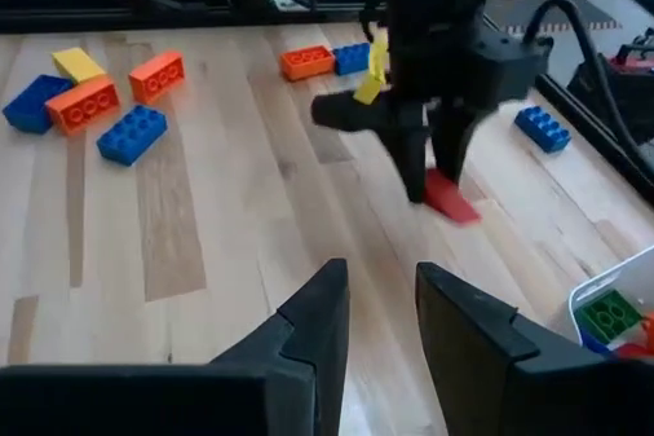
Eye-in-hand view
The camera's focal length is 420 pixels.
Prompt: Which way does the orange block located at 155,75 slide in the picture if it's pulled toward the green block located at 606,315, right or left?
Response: right

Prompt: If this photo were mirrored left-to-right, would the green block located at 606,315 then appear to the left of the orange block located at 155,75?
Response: yes

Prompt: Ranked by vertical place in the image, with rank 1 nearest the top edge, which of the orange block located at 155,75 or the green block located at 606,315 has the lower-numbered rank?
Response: the orange block

